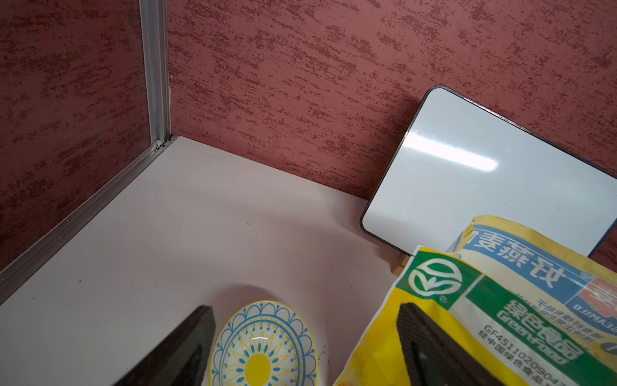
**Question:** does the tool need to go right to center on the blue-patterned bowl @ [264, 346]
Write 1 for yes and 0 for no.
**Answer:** 0

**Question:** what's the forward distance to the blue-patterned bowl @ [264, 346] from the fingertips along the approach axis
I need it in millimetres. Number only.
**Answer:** 105

